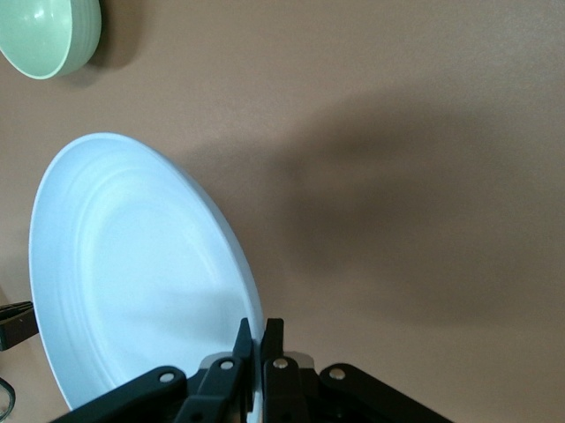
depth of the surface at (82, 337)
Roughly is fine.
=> Roughly 23 cm from the viewpoint.
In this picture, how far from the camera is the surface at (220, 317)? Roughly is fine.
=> I'd estimate 18 cm.
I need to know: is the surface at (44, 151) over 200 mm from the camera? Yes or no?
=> yes
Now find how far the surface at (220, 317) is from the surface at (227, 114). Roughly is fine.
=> I get 20 cm.
